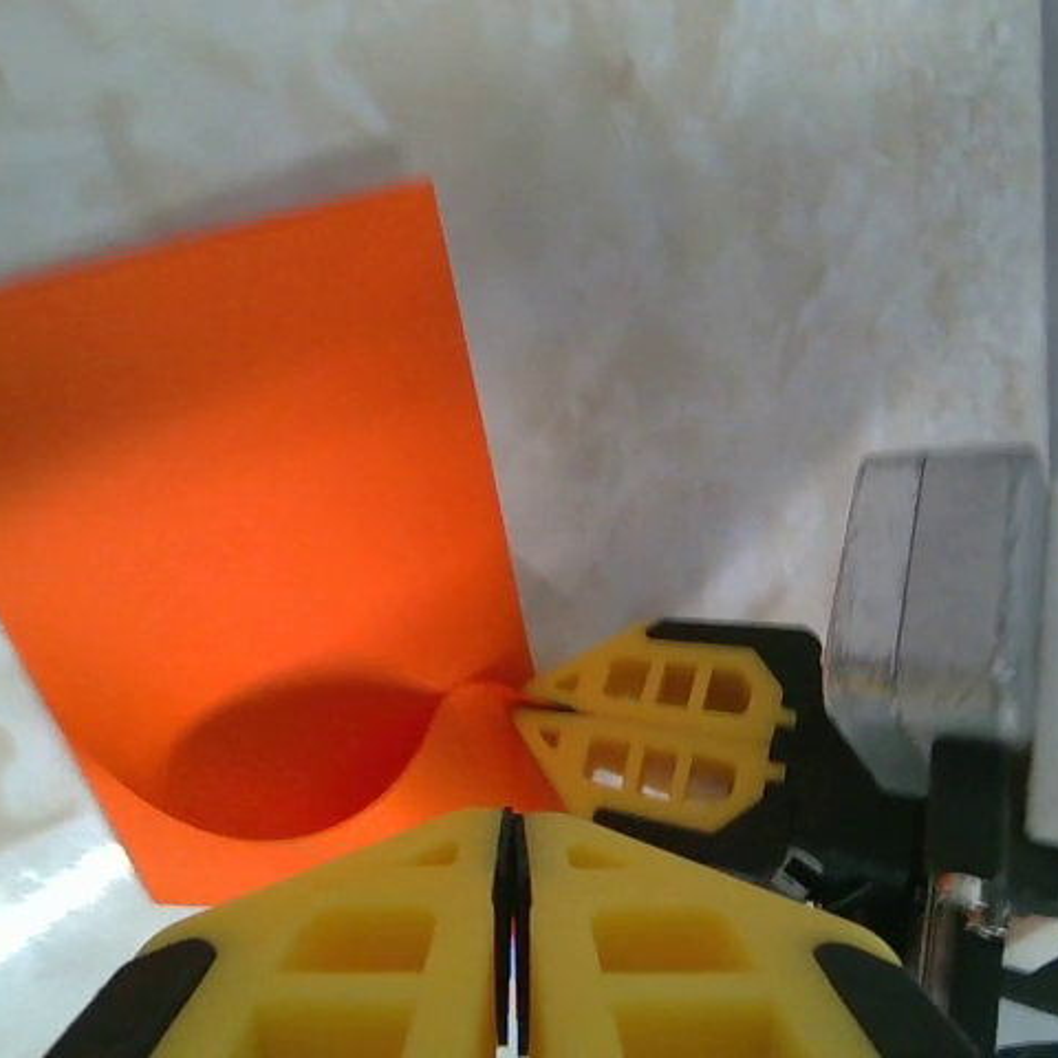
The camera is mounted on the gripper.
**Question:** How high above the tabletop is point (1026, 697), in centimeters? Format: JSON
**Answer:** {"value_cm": 11.7}

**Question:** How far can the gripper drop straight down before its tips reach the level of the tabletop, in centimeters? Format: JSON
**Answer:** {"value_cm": 8.1}

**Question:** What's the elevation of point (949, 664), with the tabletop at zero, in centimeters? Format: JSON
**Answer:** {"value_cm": 10.9}

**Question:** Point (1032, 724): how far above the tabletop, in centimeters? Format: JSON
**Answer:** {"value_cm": 11.7}

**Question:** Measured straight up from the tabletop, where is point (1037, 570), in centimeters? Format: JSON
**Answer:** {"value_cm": 11.5}

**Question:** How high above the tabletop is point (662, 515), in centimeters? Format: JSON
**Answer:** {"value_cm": 0.0}

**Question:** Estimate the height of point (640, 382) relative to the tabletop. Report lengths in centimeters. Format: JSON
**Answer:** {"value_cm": 0.0}

